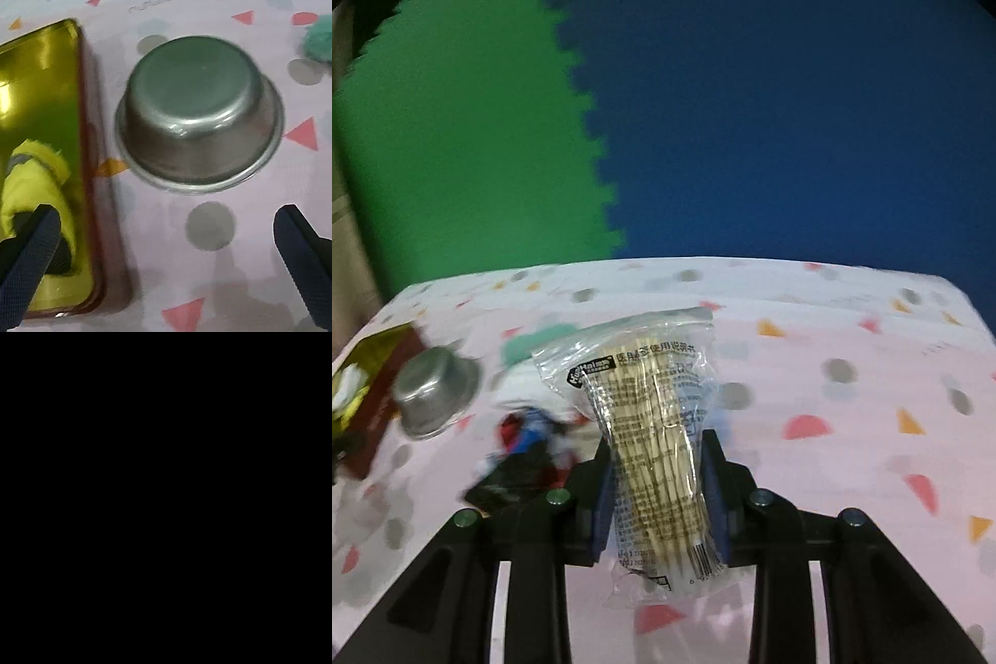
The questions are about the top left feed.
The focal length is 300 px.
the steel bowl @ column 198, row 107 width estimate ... 11.1 cm
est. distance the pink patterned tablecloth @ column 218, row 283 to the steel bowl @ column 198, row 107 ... 10.5 cm
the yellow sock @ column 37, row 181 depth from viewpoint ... 17.2 cm
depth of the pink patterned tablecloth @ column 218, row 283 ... 15.6 cm
